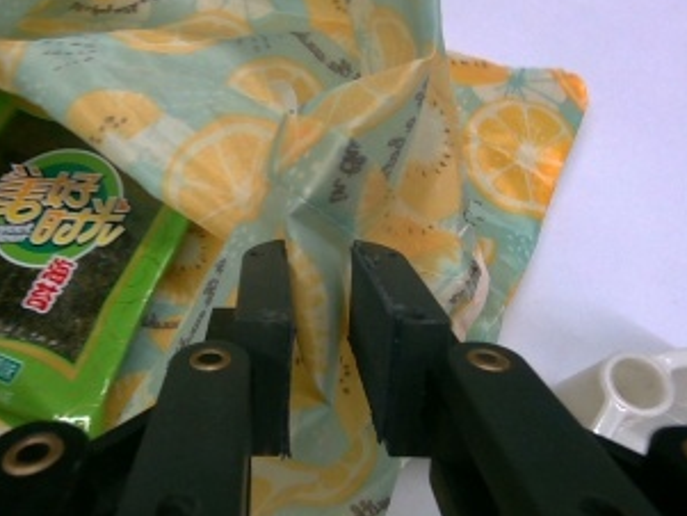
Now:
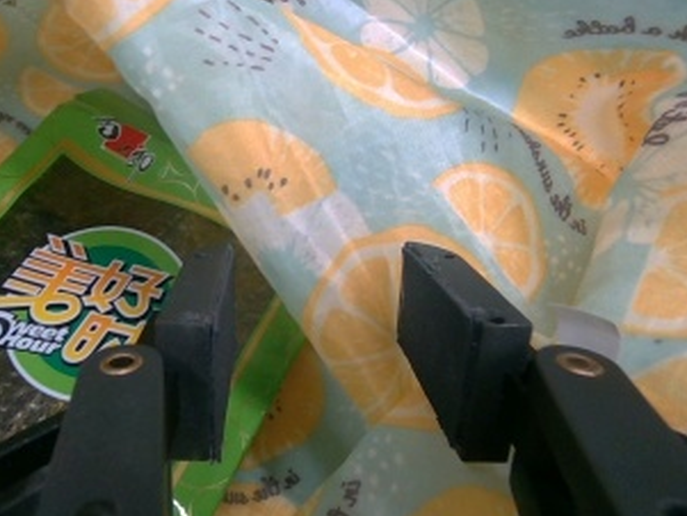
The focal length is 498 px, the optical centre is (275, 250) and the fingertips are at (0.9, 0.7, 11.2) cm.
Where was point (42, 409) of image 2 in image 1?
[20, 275]
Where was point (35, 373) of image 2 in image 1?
[13, 255]
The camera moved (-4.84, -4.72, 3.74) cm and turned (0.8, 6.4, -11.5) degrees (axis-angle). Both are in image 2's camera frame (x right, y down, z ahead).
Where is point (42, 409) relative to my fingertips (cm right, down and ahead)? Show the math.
In image 1: (20, 275)
Lens distortion: small
With the camera's turn undone = (20, 275) rotated by (-0.8, -6.4, 11.5) degrees = (-55, 223)
Shift in y = 223 - 409 = -186 px
Pixels from centre = 223 - 250 = -27 px
Depth = (focal length * move down - pixels from centre * move ahead) / shift = (498 * (-4.72) - (-27) * 3.74) / (-186) = (-2350.56 - (-100.98)) / (-186) = -2249.58 / (-186) = 12.1 cm
Right of the camera = (x - centre x) * depth / focal length = (42 - 275) * 12.1 / 498 = -5.7 cm
Down from the camera = (y - centre y) * depth / focal length = (409 - 250) * 12.1 / 498 = 3.9 cm
Offset = (right, down, depth) - fingertips = (-5.7, 3.9, 12.1) - (0.9, 0.7, 11.2) = (-6.6, 3.2, 0.9) cm
Between the fingers? no
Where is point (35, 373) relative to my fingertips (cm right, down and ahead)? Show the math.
In image 1: (13, 255)
Lens distortion: small
With the camera's turn undone = (13, 255) rotated by (-0.8, -6.4, 11.5) degrees = (-58, 201)
Shift in y = 201 - 373 = -172 px
Pixels from centre = 201 - 250 = -49 px
Depth = (focal length * move down - pixels from centre * move ahead) / shift = (498 * (-4.72) - (-49) * 3.74) / (-172) = (-2350.56 - (-183.26)) / (-172) = -2167.3 / (-172) = 12.6 cm
Right of the camera = (x - centre x) * depth / focal length = (35 - 275) * 12.6 / 498 = -6.1 cm
Down from the camera = (y - centre y) * depth / focal length = (373 - 250) * 12.6 / 498 = 3.1 cm
Offset = (right, down, depth) - fingertips = (-6.1, 3.1, 12.6) - (0.9, 0.7, 11.2) = (-7.0, 2.4, 1.4) cm
Between the fingers? no
